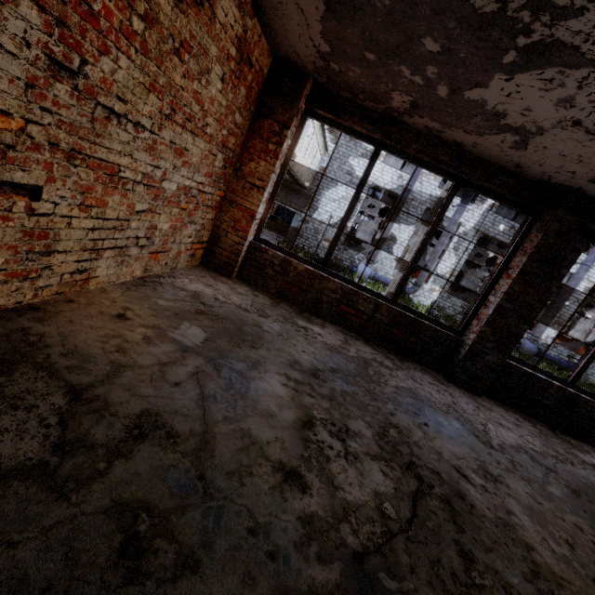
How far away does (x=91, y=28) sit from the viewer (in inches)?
71.7

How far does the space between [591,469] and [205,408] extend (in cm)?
525

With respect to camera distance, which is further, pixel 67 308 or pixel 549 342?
pixel 549 342

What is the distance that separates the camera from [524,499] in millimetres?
2666

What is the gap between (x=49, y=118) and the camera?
5.99ft

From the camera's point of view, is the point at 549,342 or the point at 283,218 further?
the point at 283,218

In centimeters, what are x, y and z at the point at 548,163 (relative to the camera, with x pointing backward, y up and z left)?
(-363, 164, -306)

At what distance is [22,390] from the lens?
1.59 meters

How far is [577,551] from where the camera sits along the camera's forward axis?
7.60ft

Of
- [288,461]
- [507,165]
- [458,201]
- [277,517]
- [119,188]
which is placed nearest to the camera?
[277,517]

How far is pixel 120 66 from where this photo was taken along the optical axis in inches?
83.0

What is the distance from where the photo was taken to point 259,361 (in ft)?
9.60

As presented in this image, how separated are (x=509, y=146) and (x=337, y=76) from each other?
7.67ft

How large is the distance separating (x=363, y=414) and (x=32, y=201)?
10.1 feet

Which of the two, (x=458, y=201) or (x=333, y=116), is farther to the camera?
(x=458, y=201)

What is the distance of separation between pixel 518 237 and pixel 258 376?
14.7 feet

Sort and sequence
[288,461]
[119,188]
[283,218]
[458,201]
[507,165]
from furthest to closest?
[283,218] → [458,201] → [507,165] → [119,188] → [288,461]

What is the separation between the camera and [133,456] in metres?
1.52

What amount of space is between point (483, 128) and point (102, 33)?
3833mm

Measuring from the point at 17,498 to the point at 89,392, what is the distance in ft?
2.12

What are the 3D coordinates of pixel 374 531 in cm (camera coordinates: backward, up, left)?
(-172, -135, -44)

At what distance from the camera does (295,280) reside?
16.5ft

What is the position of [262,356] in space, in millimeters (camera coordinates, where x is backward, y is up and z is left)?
(-3033, -602, 355)
